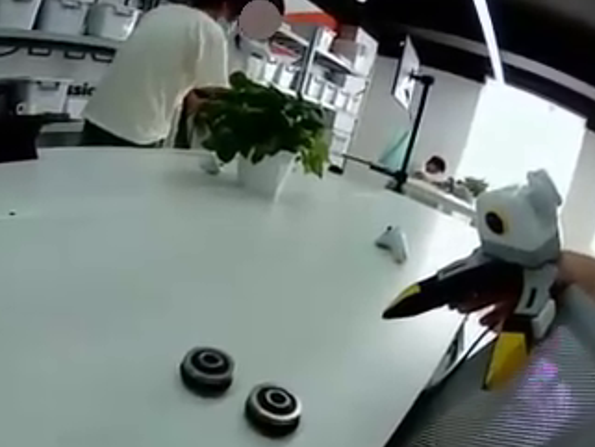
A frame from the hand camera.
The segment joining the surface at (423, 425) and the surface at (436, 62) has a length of 20.9 ft.
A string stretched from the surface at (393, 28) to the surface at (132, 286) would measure 19.1 ft.
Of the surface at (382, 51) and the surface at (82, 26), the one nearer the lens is the surface at (82, 26).
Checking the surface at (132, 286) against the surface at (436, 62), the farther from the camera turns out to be the surface at (436, 62).
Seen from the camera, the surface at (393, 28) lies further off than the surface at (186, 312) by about 15.6 ft.
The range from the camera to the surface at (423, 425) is 1.1 ft.
